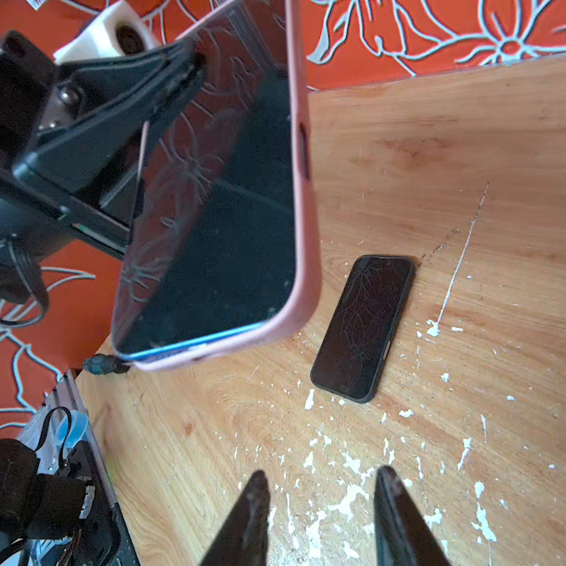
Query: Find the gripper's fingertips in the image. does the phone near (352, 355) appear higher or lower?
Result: higher
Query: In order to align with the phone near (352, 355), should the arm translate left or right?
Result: right
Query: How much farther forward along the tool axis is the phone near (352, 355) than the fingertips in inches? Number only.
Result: 8.6
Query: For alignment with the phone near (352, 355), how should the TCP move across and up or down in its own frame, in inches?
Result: right 1.0; down 4.6
